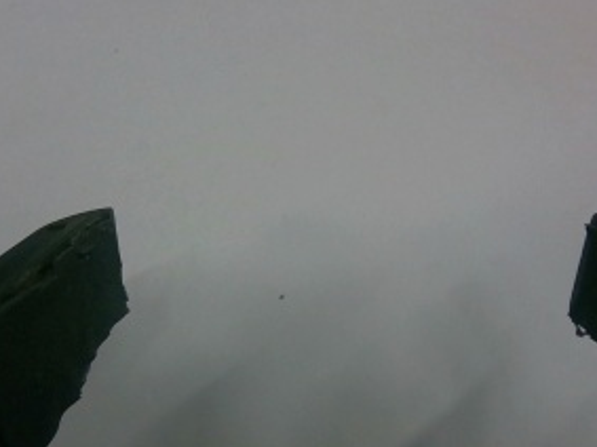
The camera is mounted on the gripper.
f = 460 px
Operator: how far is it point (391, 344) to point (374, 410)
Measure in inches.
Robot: 0.8 in
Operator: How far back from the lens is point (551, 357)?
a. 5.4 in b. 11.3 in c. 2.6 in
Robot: a
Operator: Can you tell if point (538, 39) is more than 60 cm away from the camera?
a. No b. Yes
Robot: a
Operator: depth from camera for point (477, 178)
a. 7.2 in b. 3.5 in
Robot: a
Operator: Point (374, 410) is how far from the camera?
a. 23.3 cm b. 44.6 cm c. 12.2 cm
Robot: c
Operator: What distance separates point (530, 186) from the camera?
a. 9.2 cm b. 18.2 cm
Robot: b
